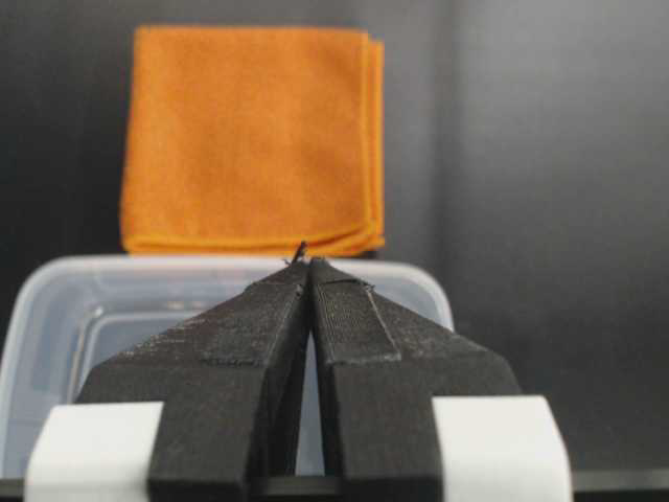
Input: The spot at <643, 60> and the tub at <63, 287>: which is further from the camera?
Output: spot at <643, 60>
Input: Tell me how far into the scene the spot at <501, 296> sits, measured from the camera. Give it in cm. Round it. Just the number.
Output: 37
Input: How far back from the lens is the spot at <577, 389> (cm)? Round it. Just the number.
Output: 36
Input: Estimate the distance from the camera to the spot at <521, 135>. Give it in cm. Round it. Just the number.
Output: 40
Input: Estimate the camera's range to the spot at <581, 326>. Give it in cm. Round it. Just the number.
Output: 37
